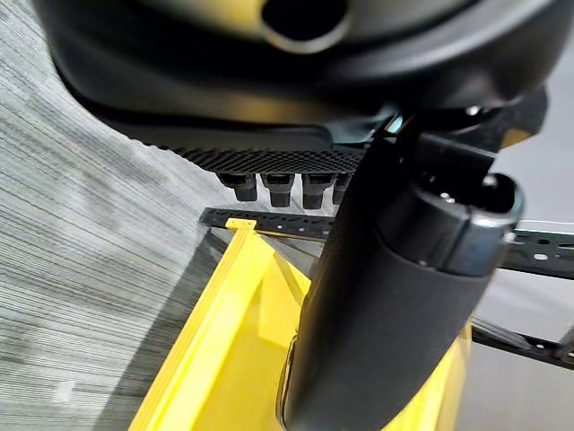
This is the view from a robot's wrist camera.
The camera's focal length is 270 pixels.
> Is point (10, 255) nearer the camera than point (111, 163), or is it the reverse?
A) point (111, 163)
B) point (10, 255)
B)
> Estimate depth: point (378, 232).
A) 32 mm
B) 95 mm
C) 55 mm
C)
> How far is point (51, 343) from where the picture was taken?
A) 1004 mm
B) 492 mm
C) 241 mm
B)
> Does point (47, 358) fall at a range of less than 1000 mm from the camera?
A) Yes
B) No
A)
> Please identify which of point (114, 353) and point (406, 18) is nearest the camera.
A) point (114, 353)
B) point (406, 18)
B)
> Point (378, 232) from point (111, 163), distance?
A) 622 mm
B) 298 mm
A)
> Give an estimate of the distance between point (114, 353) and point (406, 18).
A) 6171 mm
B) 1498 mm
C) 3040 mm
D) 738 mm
D)
